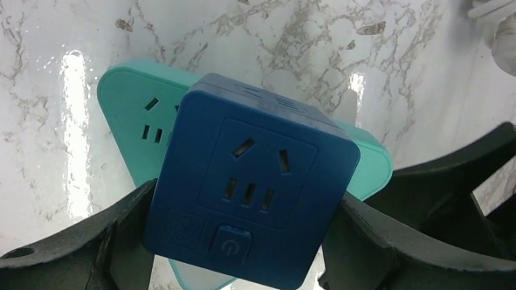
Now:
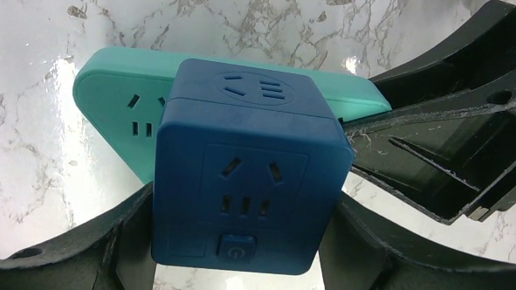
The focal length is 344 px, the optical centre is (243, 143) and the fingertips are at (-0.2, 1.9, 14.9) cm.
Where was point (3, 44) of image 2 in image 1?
[52, 50]
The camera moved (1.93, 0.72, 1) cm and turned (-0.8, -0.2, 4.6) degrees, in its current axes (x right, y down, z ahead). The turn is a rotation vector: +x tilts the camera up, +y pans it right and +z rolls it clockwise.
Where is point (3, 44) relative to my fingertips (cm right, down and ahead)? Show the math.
Same point in image 1: (52, 50)
Lens distortion: small
With the camera's turn undone = (52, 50) rotated by (0.8, 0.2, -4.6) degrees = (46, 61)
Shift in x = 46 - 3 = 43 px
Pixels from centre = 46 - 243 = -197 px
Depth = (focal length * move right - pixels from centre * move ahead) / shift = (344 * 1.93 - (-197) * 1) / 43 = (663.92 - (-197)) / 43 = 860.92 / 43 = 20.0 cm
Right of the camera ≈ -14.2 cm
Down from the camera ≈ -5.9 cm
From the fingertips = (right, down, depth) - fingertips = (-14.2, -5.9, 20.0) - (-0.2, 1.9, 14.9) = (-14.0, -7.8, 5.1) cm
Between the fingers? no
